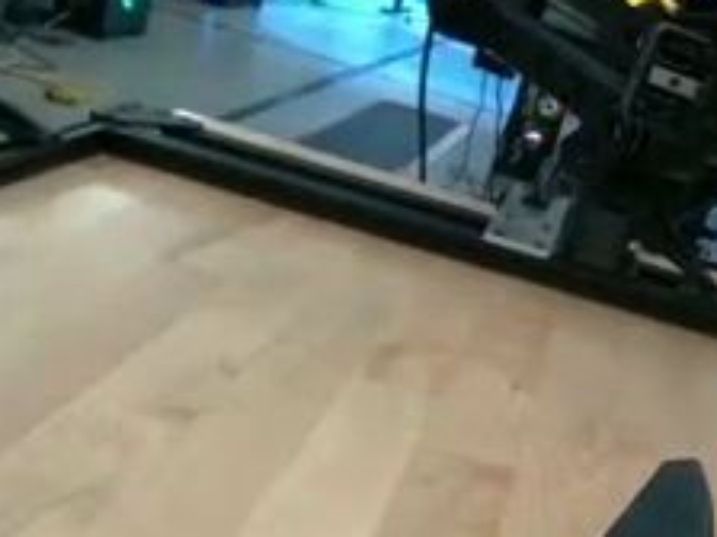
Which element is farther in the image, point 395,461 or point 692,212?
point 692,212

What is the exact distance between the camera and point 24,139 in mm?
735

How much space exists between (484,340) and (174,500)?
259 mm

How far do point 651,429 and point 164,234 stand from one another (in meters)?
0.318

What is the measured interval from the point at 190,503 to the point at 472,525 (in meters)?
0.111

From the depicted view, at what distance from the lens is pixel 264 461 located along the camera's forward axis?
17.83 inches

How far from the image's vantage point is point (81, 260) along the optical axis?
618 mm

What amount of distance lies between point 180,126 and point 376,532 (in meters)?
0.512

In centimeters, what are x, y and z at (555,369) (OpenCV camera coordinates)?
(11.6, 6.0, 60.6)

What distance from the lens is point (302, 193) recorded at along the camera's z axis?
2.580ft

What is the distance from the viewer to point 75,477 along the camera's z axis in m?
0.420

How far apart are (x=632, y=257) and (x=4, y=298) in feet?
1.390

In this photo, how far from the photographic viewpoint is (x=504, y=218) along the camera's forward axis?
2.663 ft

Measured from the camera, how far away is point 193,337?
55.5 cm

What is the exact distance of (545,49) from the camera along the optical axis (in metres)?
0.764

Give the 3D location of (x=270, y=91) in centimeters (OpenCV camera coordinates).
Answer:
(-34.9, -76.9, 477.5)

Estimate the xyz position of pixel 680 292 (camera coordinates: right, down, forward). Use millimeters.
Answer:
(236, 17, 739)

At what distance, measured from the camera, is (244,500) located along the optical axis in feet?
1.391

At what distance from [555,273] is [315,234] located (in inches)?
6.71
